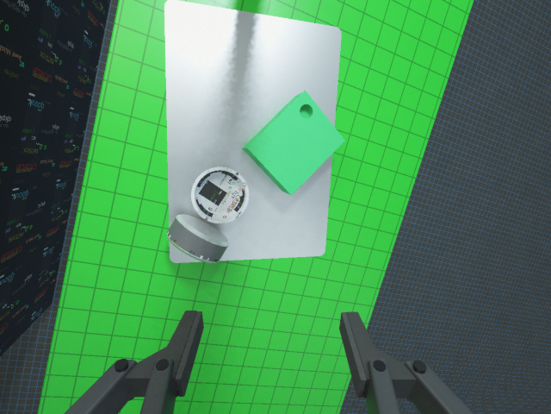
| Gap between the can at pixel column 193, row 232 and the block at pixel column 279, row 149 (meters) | 0.114 meters |
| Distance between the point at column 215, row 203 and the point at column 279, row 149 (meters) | 0.130 meters |
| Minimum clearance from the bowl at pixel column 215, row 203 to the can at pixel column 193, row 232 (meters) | 0.008 meters |
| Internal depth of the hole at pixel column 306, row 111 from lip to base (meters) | 0.013 meters |
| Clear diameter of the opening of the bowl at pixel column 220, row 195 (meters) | 0.076 meters |
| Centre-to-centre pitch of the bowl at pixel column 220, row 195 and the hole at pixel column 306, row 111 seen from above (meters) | 0.174 meters |
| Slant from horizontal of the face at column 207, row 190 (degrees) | 0 deg |
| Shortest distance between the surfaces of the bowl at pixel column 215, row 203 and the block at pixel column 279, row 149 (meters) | 0.032 meters |
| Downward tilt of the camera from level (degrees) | 72 deg |
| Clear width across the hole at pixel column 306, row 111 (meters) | 0.020 meters |
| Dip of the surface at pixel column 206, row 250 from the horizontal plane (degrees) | 16 deg |
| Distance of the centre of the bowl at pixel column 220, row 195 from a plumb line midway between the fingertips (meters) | 0.014 meters |
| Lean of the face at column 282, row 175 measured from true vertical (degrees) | 90 deg |
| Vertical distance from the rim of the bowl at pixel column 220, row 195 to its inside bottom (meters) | 0.019 meters |
